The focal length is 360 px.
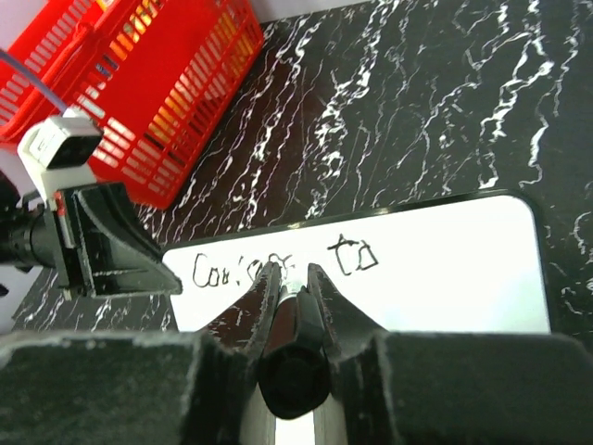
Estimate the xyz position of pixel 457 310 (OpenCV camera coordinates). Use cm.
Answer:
(10.2, 5.4, 23.5)

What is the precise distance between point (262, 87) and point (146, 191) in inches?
10.39

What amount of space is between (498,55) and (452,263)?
33.8 cm

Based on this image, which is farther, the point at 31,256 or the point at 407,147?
the point at 407,147

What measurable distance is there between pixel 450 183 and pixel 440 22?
269 mm

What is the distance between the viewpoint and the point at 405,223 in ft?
0.79

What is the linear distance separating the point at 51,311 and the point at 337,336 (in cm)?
68.9

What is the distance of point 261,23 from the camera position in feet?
2.40

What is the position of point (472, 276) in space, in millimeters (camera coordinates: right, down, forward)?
(109, 32, 229)

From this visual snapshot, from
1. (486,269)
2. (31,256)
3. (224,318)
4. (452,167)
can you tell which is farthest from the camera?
(452,167)

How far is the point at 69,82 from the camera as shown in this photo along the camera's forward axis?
408 mm

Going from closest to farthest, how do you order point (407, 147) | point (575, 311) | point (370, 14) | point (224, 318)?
point (224, 318)
point (575, 311)
point (407, 147)
point (370, 14)

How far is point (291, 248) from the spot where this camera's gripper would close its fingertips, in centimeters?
12.1

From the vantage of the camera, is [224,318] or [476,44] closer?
[224,318]

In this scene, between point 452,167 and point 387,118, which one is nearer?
point 452,167

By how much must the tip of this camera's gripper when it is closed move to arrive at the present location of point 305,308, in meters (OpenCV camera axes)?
(0.003, 0.003, -0.050)

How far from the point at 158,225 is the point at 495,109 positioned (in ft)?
1.63

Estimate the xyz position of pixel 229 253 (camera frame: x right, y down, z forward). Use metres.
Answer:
(-0.057, 0.022, 0.294)

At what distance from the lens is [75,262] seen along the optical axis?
0.32 metres

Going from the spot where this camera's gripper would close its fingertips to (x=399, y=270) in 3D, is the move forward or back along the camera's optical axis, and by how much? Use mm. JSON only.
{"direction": "forward", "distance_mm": 94}

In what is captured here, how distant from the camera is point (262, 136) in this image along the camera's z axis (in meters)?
0.56

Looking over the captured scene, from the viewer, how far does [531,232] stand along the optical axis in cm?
20.8

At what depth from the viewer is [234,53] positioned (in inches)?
24.48

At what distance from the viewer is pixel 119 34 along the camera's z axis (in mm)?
459

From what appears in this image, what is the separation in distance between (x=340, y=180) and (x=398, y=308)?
9.40 inches

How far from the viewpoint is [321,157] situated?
1.602 ft

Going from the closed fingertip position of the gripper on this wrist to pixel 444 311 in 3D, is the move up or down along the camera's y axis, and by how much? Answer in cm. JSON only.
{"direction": "down", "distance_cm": 3.7}
